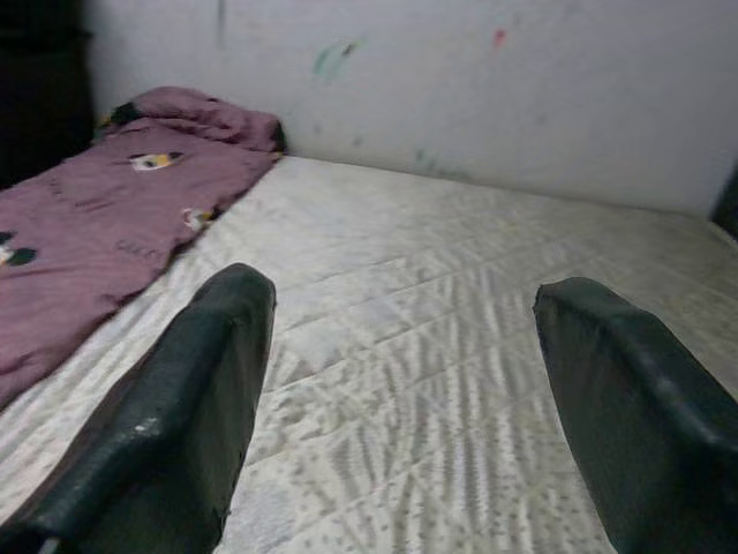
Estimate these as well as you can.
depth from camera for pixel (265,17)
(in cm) 121.2 cm
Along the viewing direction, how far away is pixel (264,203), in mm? 1066 mm
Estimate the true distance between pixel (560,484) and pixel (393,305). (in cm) 36.5 cm
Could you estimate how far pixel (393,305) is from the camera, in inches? 31.3 in
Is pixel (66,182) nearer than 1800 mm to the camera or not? yes
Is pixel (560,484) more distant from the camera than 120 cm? no
